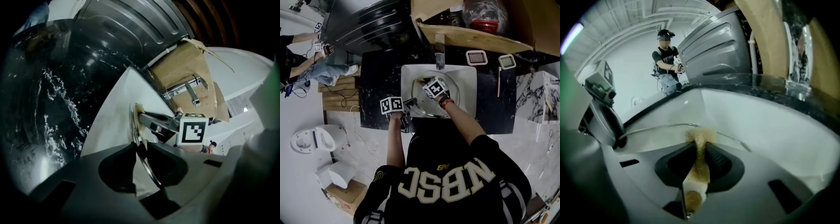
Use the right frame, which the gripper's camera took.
> Where along the depth axis is the spot at pixel (650, 134), counting from the camera, in centimetres?
roughly 14.5cm
> What's the z-distance of the spot at pixel (701, 143) from the camera, in centimetres?
roughly 10.6cm
> Along the viewing direction, how far away is the spot at pixel (668, 123), in centimetres?
roughly 16.6cm
> Determine the additional camera distance of the spot at pixel (707, 102) over the spot at pixel (759, 119). In centimetres, please.
roughly 10.8cm
> how far away is the spot at pixel (665, 141) from the camera in this shot
In centimetres, please.
roughly 15.1cm
> Work out how far the spot at pixel (692, 87) is from the camera's viewpoint. In centimetres, please.
roughly 18.8cm
